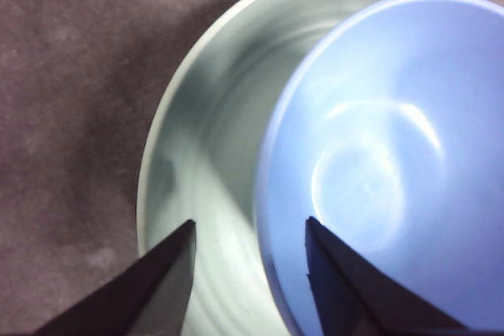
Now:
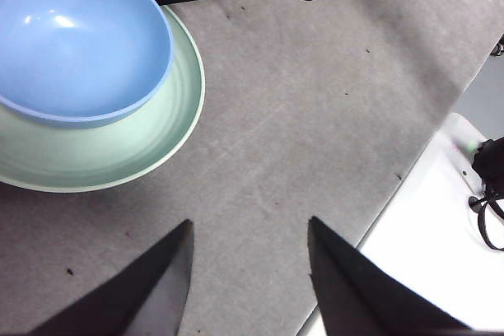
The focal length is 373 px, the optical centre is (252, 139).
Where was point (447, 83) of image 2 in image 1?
out of view
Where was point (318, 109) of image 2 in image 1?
out of view
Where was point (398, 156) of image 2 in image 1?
out of view
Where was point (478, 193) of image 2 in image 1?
out of view
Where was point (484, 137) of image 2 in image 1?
out of view
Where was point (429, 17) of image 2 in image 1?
out of view
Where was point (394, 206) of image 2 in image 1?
out of view
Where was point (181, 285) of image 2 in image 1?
on the gripper
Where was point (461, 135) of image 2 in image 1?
out of view
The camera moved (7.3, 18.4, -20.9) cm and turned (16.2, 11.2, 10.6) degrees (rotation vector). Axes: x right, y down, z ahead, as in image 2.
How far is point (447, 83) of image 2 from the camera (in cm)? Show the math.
In image 1: out of view, so can't triangulate
Estimated depth ≈ 50.6 cm
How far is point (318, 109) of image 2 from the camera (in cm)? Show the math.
In image 1: out of view, so can't triangulate
Estimated depth ≈ 39.8 cm
